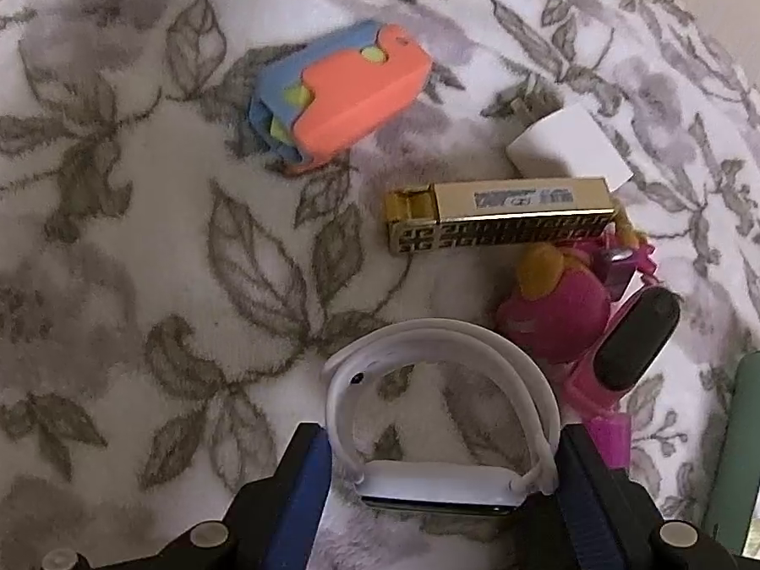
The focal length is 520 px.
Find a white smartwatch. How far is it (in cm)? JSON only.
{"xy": [390, 483], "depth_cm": 12.3}
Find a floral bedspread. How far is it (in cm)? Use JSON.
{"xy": [51, 311], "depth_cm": 12.5}
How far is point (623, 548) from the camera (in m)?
0.075
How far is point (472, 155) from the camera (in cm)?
21.0
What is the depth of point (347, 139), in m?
0.171
